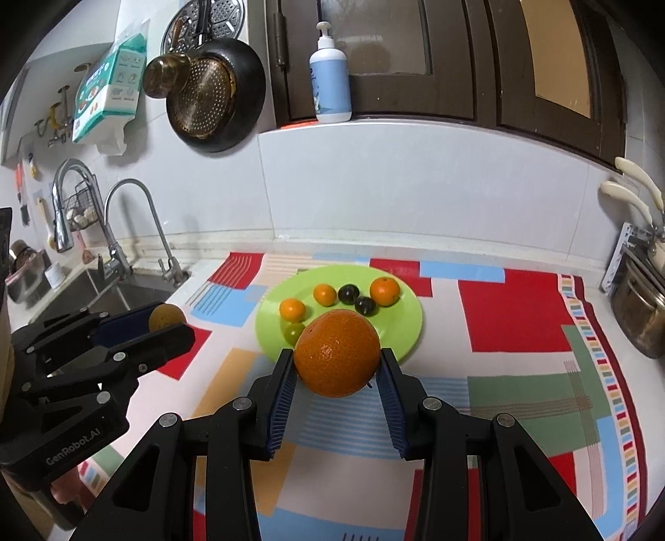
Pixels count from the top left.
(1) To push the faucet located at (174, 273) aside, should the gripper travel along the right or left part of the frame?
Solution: left
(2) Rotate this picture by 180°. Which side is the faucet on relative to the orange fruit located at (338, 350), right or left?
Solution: right
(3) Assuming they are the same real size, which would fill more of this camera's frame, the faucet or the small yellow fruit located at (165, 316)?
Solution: the small yellow fruit
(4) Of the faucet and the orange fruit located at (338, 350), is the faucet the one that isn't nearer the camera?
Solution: yes
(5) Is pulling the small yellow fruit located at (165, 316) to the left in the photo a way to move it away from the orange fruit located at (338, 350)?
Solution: yes
